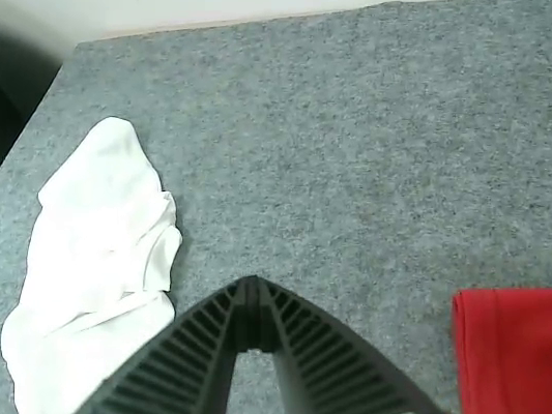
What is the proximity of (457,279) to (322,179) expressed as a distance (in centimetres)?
12.3

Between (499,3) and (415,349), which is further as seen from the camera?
(499,3)

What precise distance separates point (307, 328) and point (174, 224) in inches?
11.04

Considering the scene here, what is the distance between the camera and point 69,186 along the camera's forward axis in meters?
0.40

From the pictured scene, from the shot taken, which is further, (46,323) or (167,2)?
(167,2)

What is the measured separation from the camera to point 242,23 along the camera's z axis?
0.50 metres

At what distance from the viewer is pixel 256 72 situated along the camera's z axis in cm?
44.8

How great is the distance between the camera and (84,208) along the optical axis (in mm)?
391

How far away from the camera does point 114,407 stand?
8.0 cm

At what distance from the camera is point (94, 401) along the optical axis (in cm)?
8.2

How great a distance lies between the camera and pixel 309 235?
1.093 feet

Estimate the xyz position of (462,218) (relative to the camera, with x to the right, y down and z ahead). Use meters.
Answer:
(0.123, 0.008, 0.306)

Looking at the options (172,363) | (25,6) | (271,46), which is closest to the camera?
(172,363)

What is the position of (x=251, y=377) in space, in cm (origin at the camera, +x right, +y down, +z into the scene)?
(-1.5, 10.6, 29.1)

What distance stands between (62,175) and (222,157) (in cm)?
13.9

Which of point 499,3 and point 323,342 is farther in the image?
point 499,3

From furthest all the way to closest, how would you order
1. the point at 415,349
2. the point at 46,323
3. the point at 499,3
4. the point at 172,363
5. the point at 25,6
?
the point at 25,6 → the point at 499,3 → the point at 46,323 → the point at 415,349 → the point at 172,363

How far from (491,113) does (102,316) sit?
0.32 m

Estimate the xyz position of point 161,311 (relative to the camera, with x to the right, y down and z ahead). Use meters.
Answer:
(-0.079, 0.072, 0.324)

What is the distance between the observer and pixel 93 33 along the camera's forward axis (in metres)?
0.57

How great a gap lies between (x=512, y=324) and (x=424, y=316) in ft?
0.15

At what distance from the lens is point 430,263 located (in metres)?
0.30
